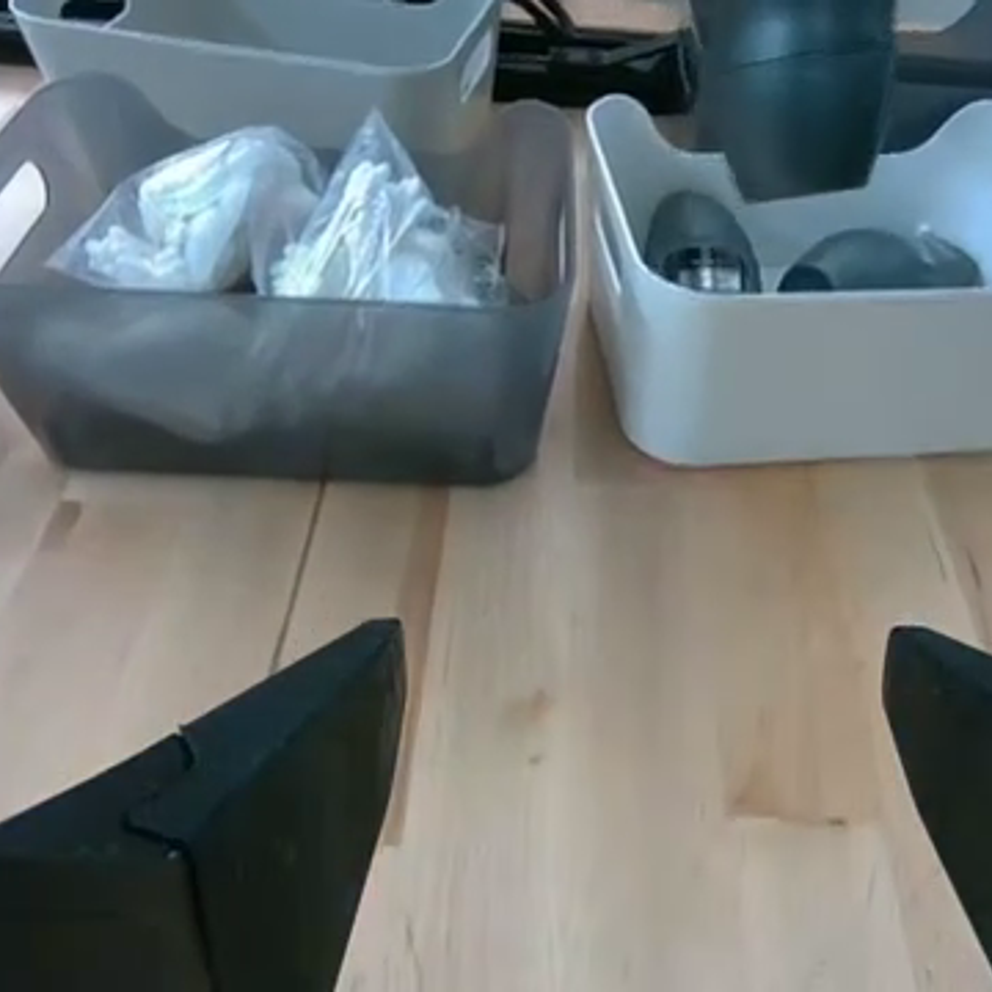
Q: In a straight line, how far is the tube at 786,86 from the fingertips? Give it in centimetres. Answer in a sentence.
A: The distance separating the tube at 786,86 from the fingertips is 16.2 cm.
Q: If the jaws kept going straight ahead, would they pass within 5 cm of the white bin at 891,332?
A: no
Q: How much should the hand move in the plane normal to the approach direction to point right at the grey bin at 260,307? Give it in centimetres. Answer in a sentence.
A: In the tool frame, pointing the fingers straight at the grey bin at 260,307 calls for a shift of 10.0 cm to the left and 2.1 cm up.
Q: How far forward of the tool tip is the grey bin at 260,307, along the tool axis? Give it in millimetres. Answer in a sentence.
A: The fingertips would come level with the grey bin at 260,307 after a forward move of 166 mm.
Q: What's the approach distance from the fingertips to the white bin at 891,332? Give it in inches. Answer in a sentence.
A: The remaining forward travel before the fingers are even with the white bin at 891,332 is 7.5 in.
